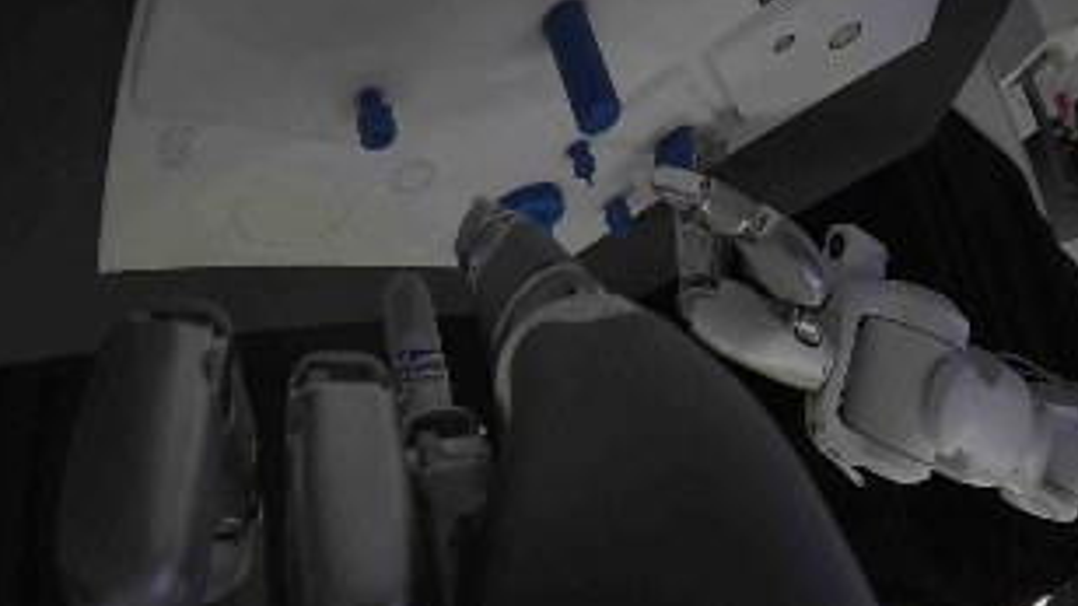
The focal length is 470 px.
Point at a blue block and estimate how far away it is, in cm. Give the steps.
Position in the image: (593, 96)
Edges: (559, 6), (604, 131)
Size in pixels = sqrt((604 - 559)^2 + (131 - 6)^2) = 133 px
True size ≈ 4.0 cm
Depth = focal length * true size / size in pixels = 470 * 4.0 / 133 = 14.1 cm
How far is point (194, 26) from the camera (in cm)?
9.2
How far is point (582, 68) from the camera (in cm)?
14.3
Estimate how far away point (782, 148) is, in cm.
39.1
